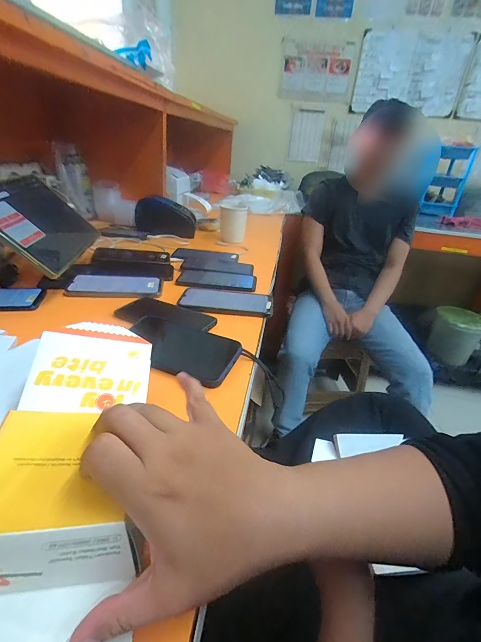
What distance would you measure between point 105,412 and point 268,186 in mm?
1834

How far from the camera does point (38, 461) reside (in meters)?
0.210

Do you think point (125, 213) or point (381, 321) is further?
point (381, 321)

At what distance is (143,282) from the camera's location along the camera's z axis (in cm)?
62.9

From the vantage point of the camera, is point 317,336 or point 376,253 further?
point 376,253

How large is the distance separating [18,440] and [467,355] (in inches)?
80.62

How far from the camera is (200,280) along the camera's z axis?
0.677 metres

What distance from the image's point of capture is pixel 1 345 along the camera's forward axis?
41.1 cm

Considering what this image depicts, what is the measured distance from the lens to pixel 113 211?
41.62 inches

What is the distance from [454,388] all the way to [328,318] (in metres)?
1.105

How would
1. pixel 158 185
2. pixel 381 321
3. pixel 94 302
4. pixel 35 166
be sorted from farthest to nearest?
pixel 381 321
pixel 158 185
pixel 35 166
pixel 94 302

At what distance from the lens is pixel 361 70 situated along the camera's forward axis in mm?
1862

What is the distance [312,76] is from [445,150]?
840 millimetres

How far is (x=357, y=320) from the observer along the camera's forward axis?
121.6cm

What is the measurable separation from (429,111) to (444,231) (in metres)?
1.168

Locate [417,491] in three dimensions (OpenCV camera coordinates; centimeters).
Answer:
(13.9, 13.4, 25.0)

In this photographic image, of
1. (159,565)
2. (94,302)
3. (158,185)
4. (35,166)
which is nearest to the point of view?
(159,565)

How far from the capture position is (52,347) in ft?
1.040

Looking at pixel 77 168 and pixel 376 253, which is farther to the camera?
pixel 376 253

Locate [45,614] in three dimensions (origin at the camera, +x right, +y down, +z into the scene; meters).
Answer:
(-0.111, 0.167, 0.181)

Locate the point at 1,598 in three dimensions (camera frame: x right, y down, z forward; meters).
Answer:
(-0.138, 0.160, 0.184)

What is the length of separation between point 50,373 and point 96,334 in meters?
0.060

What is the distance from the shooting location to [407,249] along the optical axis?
1295 mm
